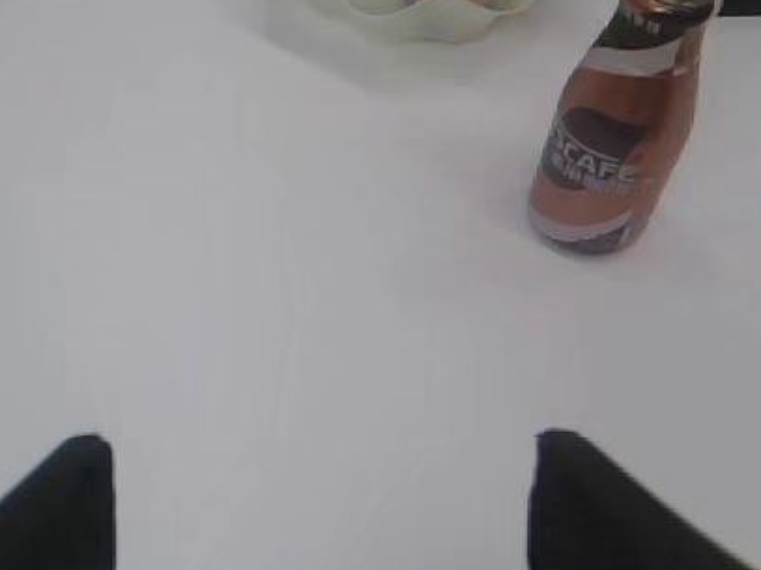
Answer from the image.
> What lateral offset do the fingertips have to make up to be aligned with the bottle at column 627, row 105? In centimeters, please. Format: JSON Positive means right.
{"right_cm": 12.4}
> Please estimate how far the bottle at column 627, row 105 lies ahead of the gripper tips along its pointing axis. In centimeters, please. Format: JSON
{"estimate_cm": 26.6}
